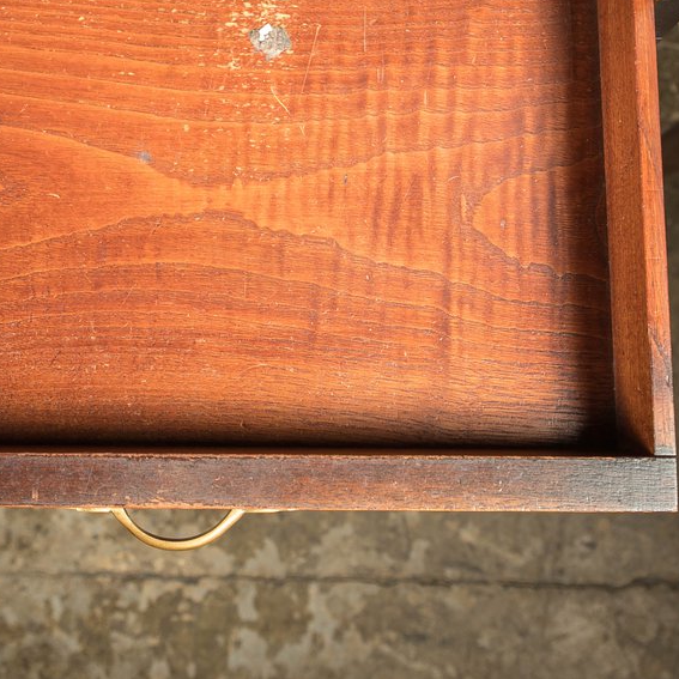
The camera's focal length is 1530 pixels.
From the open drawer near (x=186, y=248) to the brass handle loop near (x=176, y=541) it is 18.0 centimeters.
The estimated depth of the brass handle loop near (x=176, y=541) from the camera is 80.9 centimeters.
